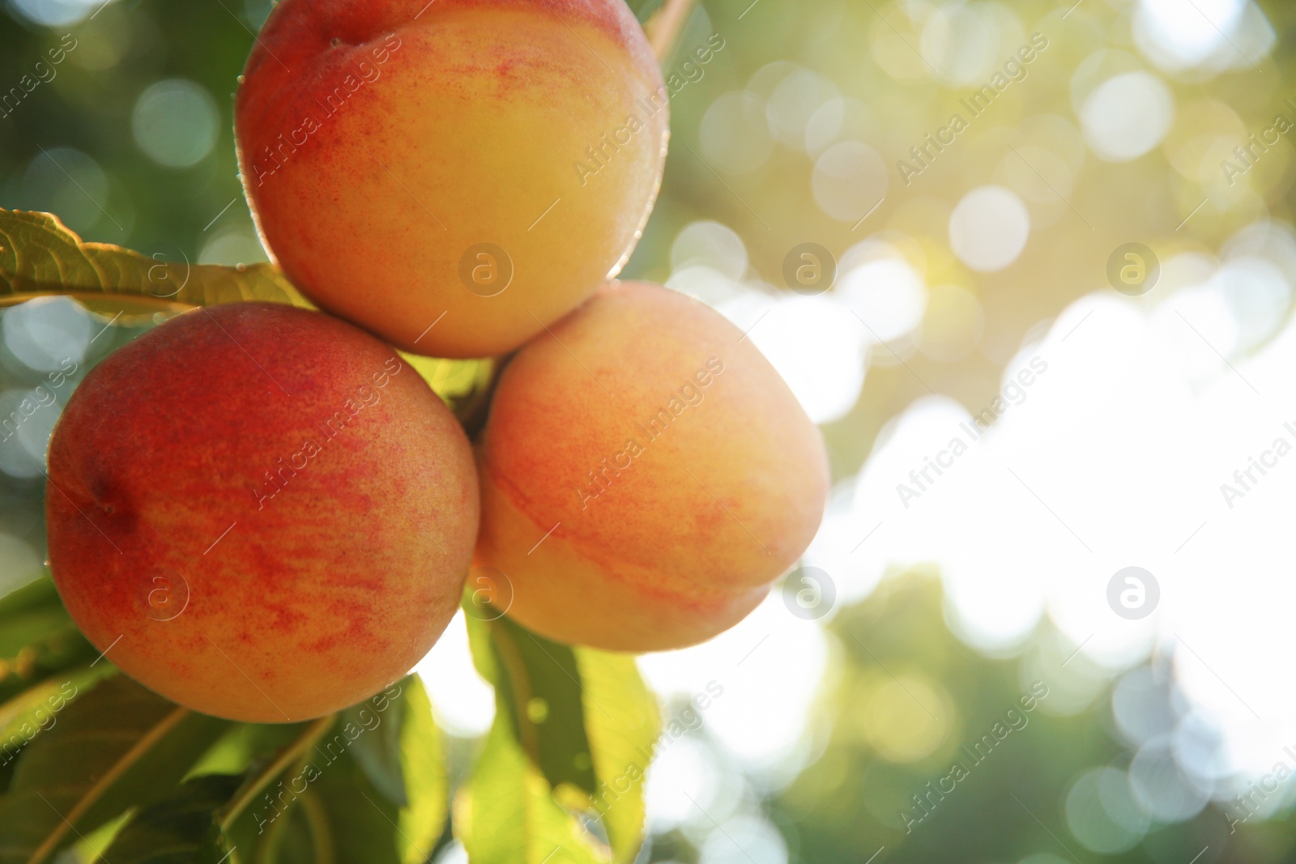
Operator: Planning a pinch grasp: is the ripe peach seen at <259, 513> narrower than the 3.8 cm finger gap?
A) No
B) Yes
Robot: A) No
